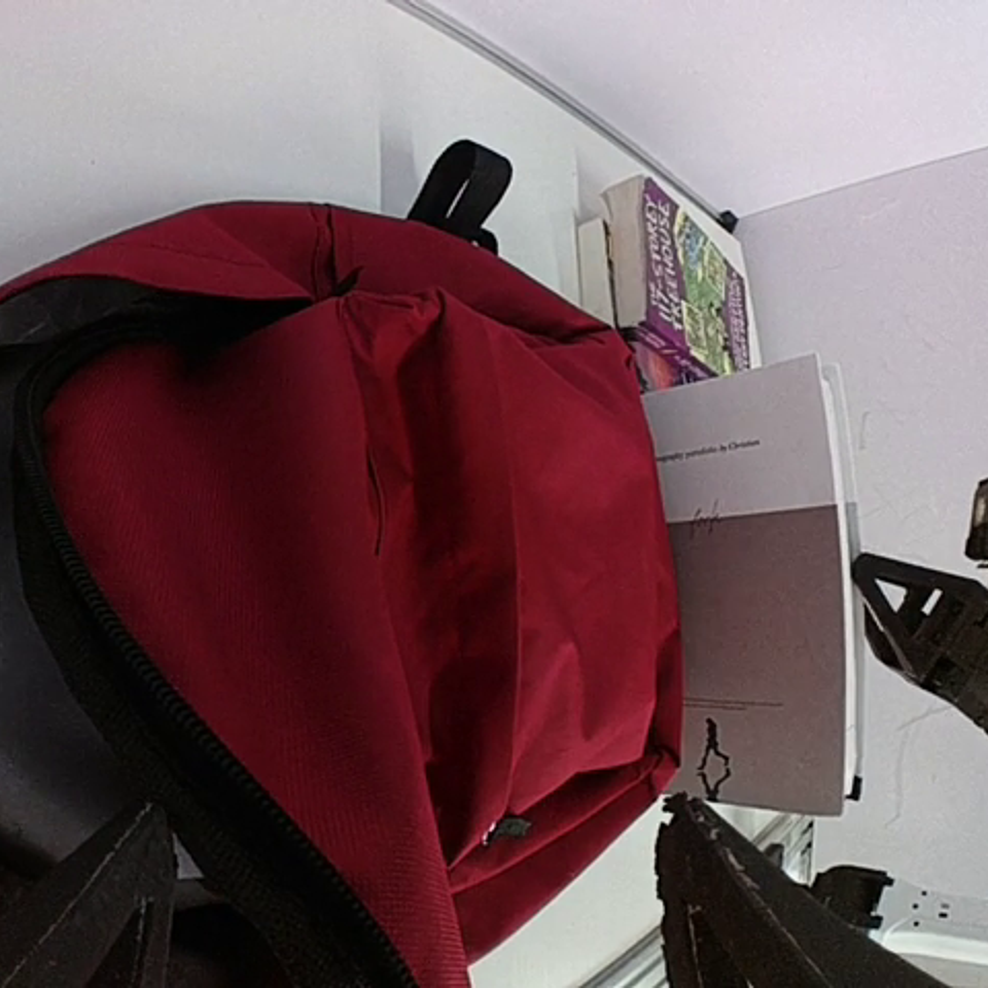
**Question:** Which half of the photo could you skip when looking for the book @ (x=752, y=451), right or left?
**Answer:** left

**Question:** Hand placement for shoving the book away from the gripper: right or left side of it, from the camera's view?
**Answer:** left

